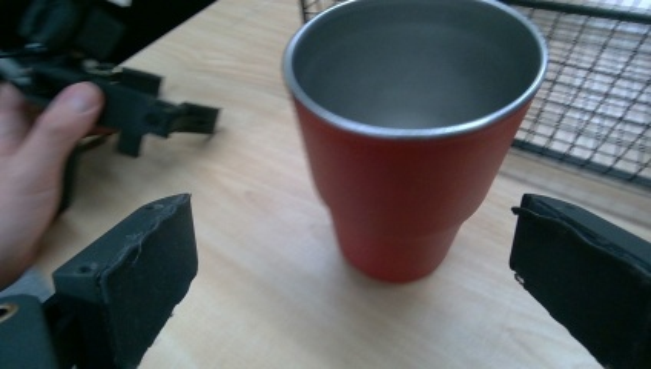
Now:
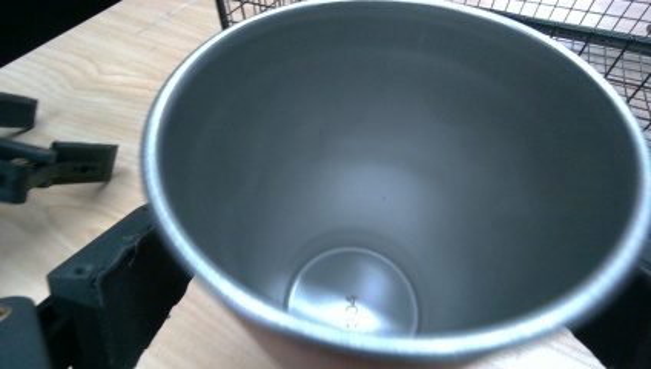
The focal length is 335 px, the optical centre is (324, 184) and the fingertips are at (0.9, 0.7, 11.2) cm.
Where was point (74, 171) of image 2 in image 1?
[194, 123]
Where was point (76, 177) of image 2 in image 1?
[195, 128]
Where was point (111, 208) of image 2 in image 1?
[214, 153]
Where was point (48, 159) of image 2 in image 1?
[181, 111]
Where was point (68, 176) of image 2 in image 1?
[191, 126]
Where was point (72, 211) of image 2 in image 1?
[188, 155]
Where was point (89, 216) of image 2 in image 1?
[200, 158]
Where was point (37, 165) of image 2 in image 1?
[176, 114]
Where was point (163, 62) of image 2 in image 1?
[251, 49]
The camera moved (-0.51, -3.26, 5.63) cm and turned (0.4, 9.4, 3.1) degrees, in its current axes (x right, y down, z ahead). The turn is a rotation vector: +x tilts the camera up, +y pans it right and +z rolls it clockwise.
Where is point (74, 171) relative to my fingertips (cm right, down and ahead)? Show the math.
In image 1: (194, 123)
Lens distortion: small
With the camera's turn undone = (194, 123) rotated by (-0.4, -9.4, -3.1) degrees = (123, 130)
Parallax in x = 123 - 74 = 49 px
Pixels from centre = 123 - 324 = -201 px
Depth = (focal length · move right - pixels from centre · move ahead) / parallax = (335 · (-0.51) - (-201) · 5.63) / 49 = (-170.85 - (-1131.63)) / 49 = 960.78 / 49 = 19.6 cm
Right of the camera ≈ -14.8 cm
Down from the camera ≈ -0.8 cm
Offset = (right, down, depth) - fingertips = (-14.8, -0.8, 19.6) - (0.9, 0.7, 11.2) = (-15.7, -1.5, 8.4) cm
Between the fingers? no
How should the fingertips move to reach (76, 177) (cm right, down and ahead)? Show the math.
In image 1: (195, 128)
Lens distortion: small
With the camera's turn undone = (195, 128) rotated by (-0.4, -9.4, -3.1) degrees = (124, 135)
Parallax in x = 124 - 76 = 48 px
Pixels from centre = 124 - 324 = -200 px
Depth = (focal length · move right - pixels from centre · move ahead) / parallax = (335 · (-0.51) - (-200) · 5.63) / 48 = (-170.85 - (-1126)) / 48 = 955.15 / 48 = 19.9 cm
Right of the camera ≈ -14.9 cm
Down from the camera ≈ -0.4 cm
Offset = (right, down, depth) - fingertips = (-14.9, -0.4, 19.9) - (0.9, 0.7, 11.2) = (-15.8, -1.1, 8.7) cm
Between the fingers? no
